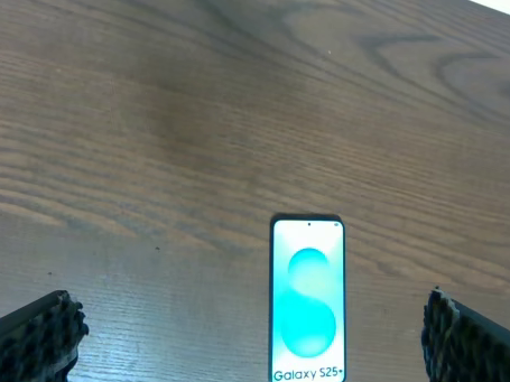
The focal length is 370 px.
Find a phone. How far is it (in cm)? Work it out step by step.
Position in the image: (306, 320)
Endpoints: (269, 301), (344, 301)
Size in pixels = 344 - 269 = 75 px
Physical size ≈ 7.5 cm
Depth = focal length × physical size / size in pixels = 370 × 7.5 / 75 = 37.0 cm
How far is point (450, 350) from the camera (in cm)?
8.7
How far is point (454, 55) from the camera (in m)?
0.44
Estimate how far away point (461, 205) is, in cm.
41.2
